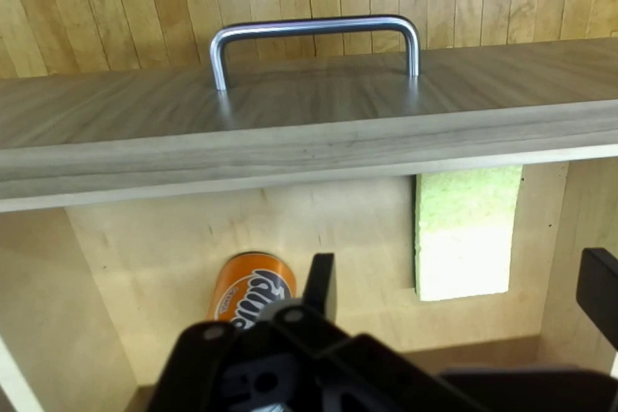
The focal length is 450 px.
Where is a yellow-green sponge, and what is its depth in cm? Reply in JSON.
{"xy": [467, 235], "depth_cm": 31.5}
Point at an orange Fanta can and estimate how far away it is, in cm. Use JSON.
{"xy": [254, 285], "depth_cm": 28.8}
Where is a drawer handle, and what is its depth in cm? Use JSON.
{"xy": [316, 26], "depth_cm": 22.7}
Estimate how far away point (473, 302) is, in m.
0.37
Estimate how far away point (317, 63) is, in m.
0.29
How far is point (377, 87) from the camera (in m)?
0.23
